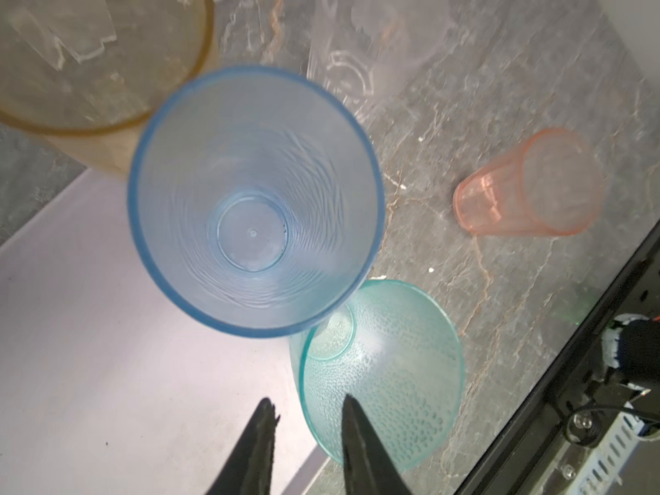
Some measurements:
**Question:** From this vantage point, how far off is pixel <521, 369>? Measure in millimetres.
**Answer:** 289

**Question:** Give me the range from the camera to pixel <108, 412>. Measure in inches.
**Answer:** 7.4

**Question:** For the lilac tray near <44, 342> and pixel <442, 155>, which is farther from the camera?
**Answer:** pixel <442, 155>

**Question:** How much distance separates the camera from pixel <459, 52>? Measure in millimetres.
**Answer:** 293

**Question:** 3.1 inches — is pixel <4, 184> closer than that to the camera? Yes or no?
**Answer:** no

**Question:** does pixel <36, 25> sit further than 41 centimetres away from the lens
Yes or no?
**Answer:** no

